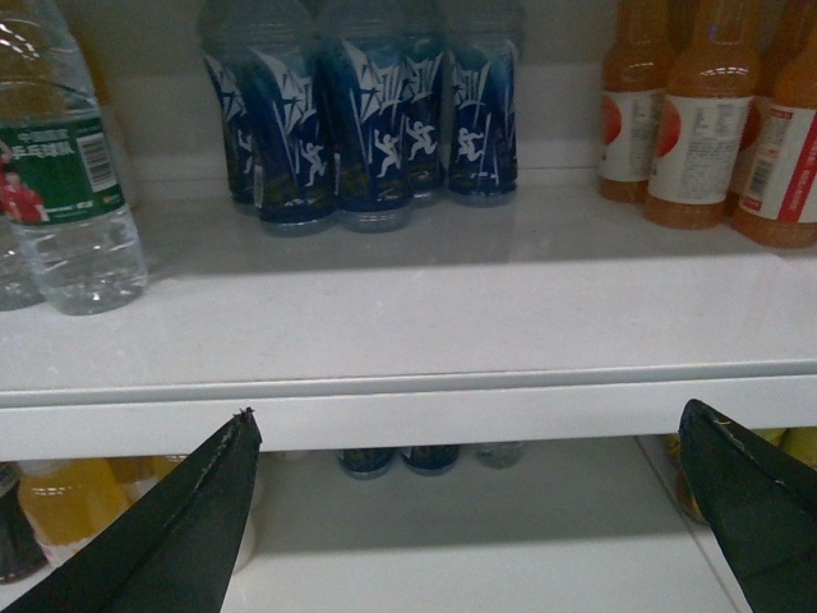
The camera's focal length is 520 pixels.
Q1. What distance along the pointing axis separates the jaws from the dark green label? Give it in m.
A1. 0.210 m

Q2. Which way should I jog the tool to line it up with the dark green label, left or right?
A2. Left

